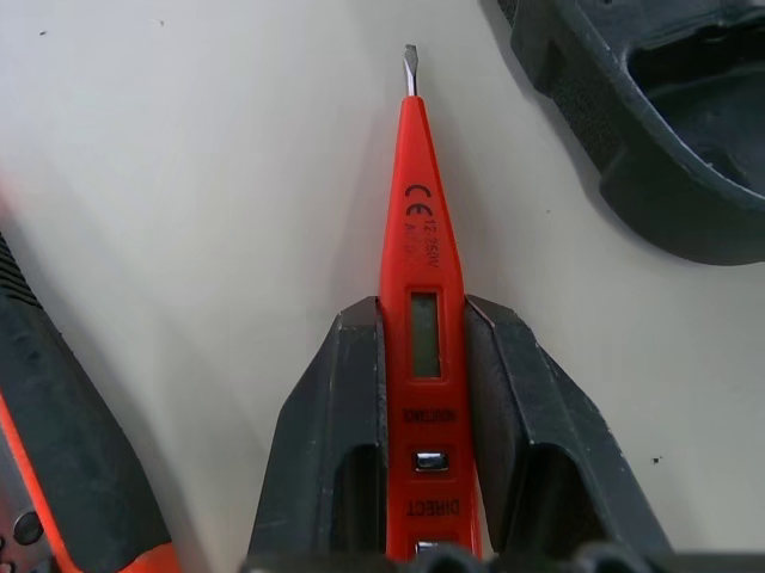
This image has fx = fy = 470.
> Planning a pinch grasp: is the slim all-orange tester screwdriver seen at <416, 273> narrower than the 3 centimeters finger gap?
Yes
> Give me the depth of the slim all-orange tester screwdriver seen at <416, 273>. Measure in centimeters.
About 8.9 centimeters
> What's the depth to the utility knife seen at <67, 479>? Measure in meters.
About 0.078 meters
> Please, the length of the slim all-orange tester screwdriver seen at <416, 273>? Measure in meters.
About 0.087 meters
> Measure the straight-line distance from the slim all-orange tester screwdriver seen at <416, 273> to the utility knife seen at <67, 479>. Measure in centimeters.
About 7.0 centimeters
